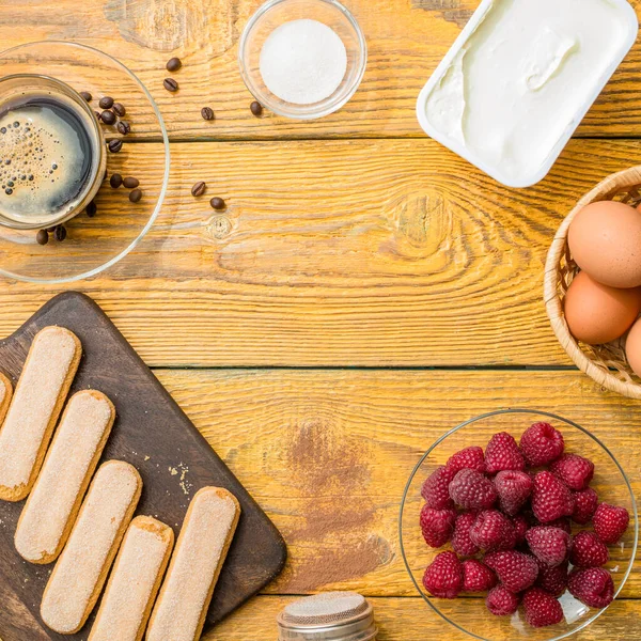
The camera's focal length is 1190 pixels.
**who is bigger, the perforated shaker lid located at x=328, y=619 or the raspberry located at x=513, y=568?
(A) the raspberry (B) the perforated shaker lid**
(B) the perforated shaker lid

**What's the depth to the raspberry located at x=513, y=568?
(A) 304.5 centimetres (B) 145.9 centimetres (C) 69.9 centimetres (D) 635.4 centimetres**
(C) 69.9 centimetres

**Actual length of the ladyfinger biscuit located at x=90, y=546, please.
(A) 5.5 centimetres (B) 11.6 centimetres**
(B) 11.6 centimetres

**What is the distance between the camera and the ladyfinger biscuit located at x=90, y=546?
(A) 75.9 centimetres (B) 35.5 centimetres (C) 347.3 centimetres (D) 162.4 centimetres**
(A) 75.9 centimetres

**What distance separates the brown egg located at x=599, y=310 from the ladyfinger biscuit located at x=90, y=546?
(A) 21.7 centimetres (B) 35.1 centimetres**
(B) 35.1 centimetres

